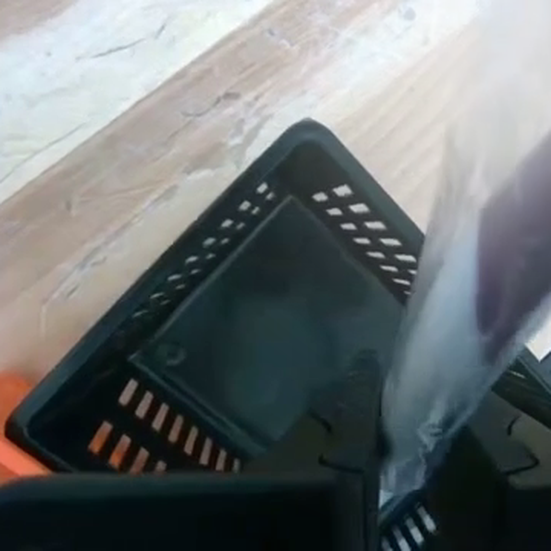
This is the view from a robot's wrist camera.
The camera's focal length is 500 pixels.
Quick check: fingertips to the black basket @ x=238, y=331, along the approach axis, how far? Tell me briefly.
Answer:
Looks like 74 millimeters.
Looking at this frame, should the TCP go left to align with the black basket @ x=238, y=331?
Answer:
yes
